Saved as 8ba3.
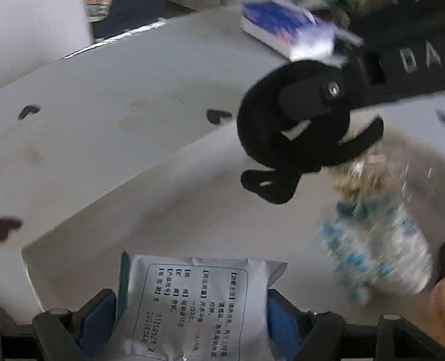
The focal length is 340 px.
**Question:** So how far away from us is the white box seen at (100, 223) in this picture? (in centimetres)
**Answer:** 21.6 centimetres

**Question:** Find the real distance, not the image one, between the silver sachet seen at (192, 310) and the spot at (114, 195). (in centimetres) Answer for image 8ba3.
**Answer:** 11.1 centimetres

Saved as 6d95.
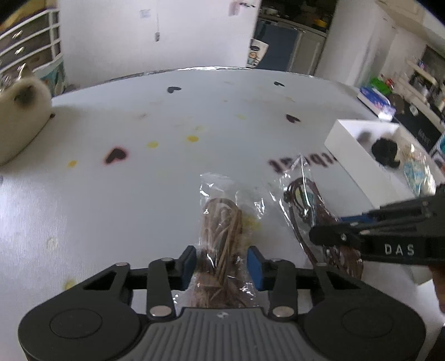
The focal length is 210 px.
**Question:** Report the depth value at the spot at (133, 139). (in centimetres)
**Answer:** 24.7 centimetres

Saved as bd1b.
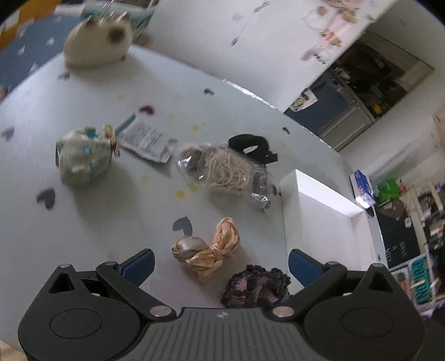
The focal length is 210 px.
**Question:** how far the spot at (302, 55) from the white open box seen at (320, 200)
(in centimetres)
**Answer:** 113.6 centimetres

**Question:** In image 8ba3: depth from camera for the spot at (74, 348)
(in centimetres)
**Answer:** 7.1 centimetres

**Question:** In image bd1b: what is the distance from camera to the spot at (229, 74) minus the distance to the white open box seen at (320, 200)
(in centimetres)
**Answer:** 73.4 centimetres

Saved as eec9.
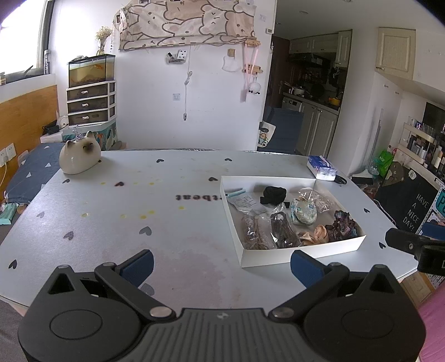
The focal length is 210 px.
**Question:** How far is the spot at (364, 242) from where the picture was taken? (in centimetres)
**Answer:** 46.4 centimetres

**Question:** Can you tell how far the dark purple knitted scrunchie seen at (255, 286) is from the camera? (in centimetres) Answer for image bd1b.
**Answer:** 23.0 centimetres

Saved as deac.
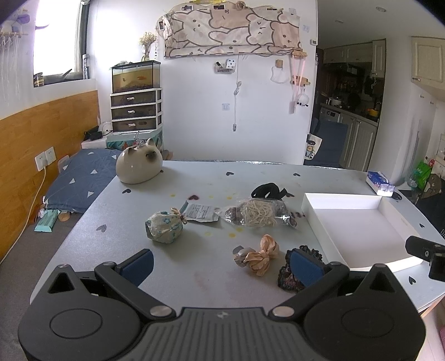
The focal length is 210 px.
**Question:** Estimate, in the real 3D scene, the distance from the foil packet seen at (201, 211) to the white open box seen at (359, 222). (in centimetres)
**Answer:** 44.9 centimetres

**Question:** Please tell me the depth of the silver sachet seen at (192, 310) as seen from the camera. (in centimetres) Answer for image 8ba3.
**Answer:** 12.9 centimetres

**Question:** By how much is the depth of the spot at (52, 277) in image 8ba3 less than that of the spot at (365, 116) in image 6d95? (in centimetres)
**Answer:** 23.5 centimetres

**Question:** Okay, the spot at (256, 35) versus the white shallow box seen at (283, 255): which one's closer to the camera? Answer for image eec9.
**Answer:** the white shallow box seen at (283, 255)

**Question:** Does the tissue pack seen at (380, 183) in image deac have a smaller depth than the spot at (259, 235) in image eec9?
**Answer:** no

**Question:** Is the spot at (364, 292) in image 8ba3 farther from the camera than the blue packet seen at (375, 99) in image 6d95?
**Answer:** no

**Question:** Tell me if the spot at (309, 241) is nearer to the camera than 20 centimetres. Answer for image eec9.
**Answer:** no

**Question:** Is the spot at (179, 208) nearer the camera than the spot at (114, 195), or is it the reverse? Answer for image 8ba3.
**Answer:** the spot at (114, 195)

